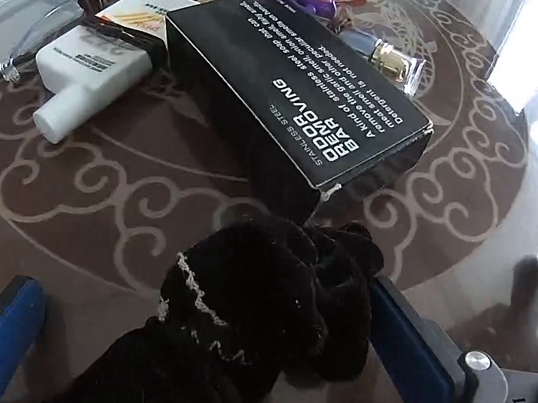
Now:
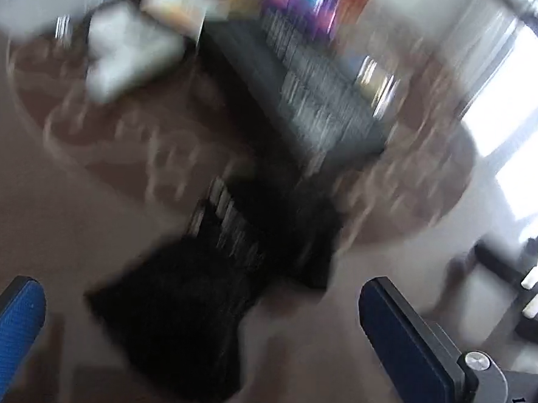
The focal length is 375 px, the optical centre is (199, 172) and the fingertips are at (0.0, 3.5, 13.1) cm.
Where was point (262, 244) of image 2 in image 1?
[246, 325]
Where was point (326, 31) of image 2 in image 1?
[323, 12]
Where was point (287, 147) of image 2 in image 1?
[291, 161]
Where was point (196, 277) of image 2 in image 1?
[157, 392]
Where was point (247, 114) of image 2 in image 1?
[238, 129]
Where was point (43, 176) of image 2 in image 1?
out of view
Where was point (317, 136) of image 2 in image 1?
[329, 139]
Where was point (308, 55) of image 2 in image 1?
[304, 43]
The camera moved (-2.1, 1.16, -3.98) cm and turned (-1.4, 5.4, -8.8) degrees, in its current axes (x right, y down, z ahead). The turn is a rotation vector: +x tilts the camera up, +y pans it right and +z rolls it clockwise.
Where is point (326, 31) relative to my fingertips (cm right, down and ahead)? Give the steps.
Same point in image 1: (323, 12)
Lens distortion: too large to triangulate
Depth ≈ 25.3 cm
Right of the camera ≈ 9.4 cm
Down from the camera ≈ -10.5 cm
From the fingertips = (right, down, depth) - fingertips = (9.4, -10.5, 25.3) - (0.0, 3.5, 13.1) = (9.4, -14.0, 12.2) cm
Would the fingertips close on that exact spot? no
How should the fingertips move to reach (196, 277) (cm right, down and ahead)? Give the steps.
Same point in image 1: (157, 392)
Lens distortion: significant, but it mostly cancels in the depth
With the camera's turn undone = (157, 392) rotated by (1.4, -5.4, 8.8) degrees = (89, 372)
Shift in x = 89 - 196 = -107 px
Pixels from centre = 89 - 199 = -110 px
Depth = (focal length × move right - pixels from centre × move ahead) / shift = (375 × (-2.1) - (-110) × (-3.98)) / (-107) = (-787.5 - 437.8) / (-107) = -1225.3 / (-107) = 11.5 cm
Right of the camera = (x - centre x) × depth / focal length = (196 - 199) × 11.5 / 375 = -0.1 cm
Down from the camera = (y - centre y) × depth / focal length = (277 - 172) × 11.5 / 375 = 3.2 cm
From the fingertips = (right, down, depth) - fingertips = (-0.1, 3.2, 11.5) - (0.0, 3.5, 13.1) = (-0.1, -0.3, -1.6) cm
Would the fingertips close on that exact spot? yes
